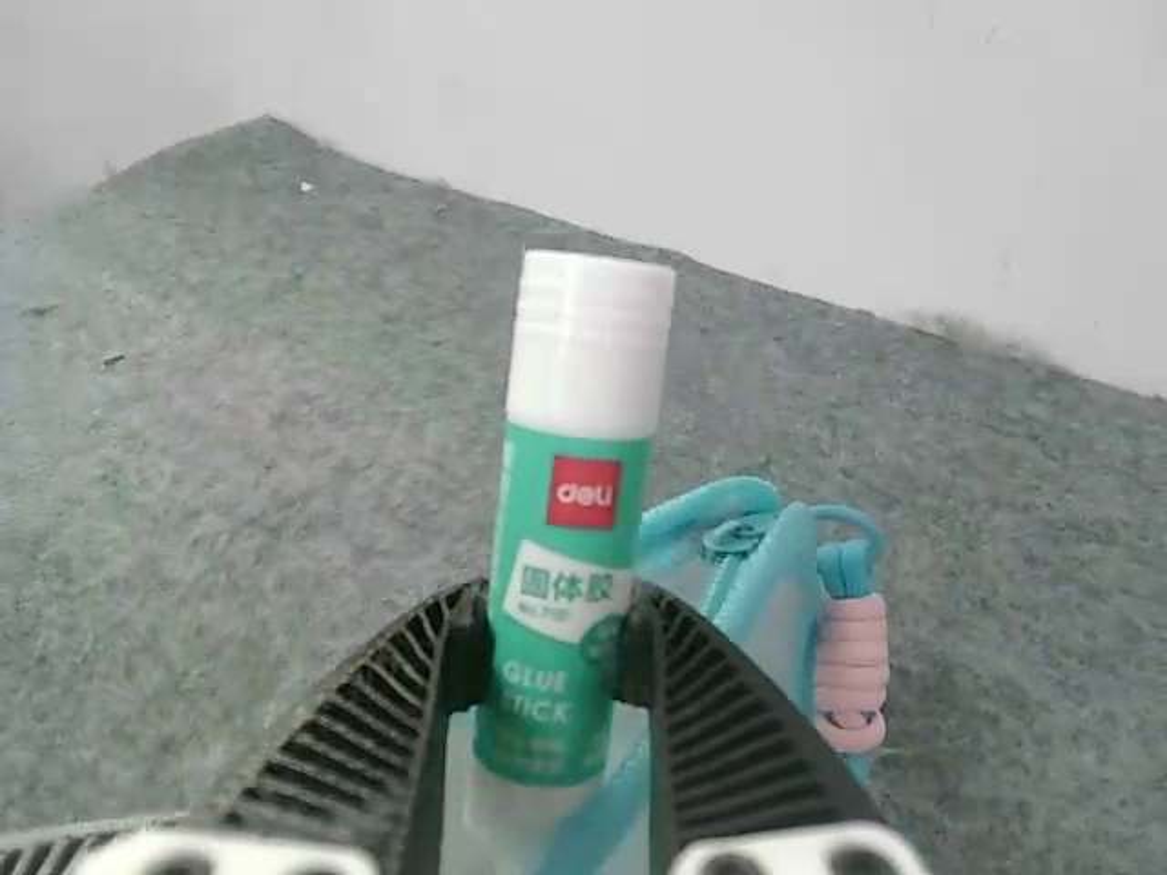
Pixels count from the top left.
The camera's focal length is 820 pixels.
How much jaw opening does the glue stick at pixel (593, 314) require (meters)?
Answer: 0.021 meters
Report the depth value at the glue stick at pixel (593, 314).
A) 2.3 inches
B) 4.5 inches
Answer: B
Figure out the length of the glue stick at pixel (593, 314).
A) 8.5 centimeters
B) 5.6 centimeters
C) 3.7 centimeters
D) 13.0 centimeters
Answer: A
